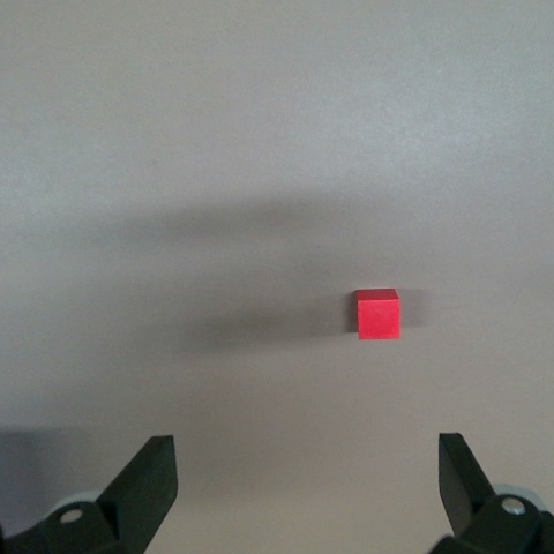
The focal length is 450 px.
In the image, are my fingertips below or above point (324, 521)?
above

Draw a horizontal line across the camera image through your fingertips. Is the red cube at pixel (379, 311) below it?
no

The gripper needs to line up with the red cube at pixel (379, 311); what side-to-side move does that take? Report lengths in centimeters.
right by 4.8

